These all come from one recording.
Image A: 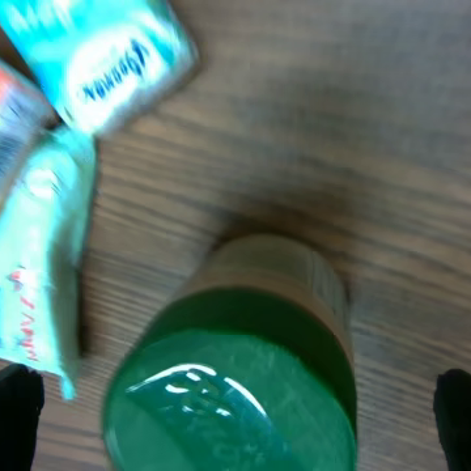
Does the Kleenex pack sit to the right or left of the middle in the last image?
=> left
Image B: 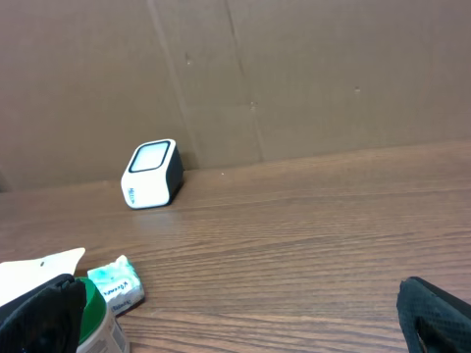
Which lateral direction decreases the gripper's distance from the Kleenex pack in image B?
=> left
